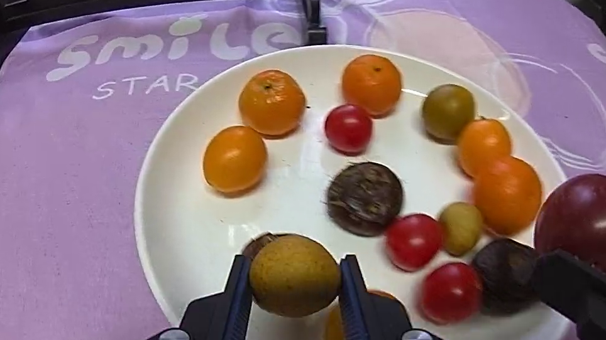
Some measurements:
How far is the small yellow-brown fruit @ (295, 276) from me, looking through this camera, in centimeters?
The depth is 10.6 centimeters.

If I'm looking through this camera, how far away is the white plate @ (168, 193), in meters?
Roughly 0.202 meters.

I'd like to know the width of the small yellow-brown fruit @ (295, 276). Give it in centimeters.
Just about 2.7 centimeters.

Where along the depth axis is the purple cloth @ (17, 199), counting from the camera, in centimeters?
Estimated at 21.4 centimeters.

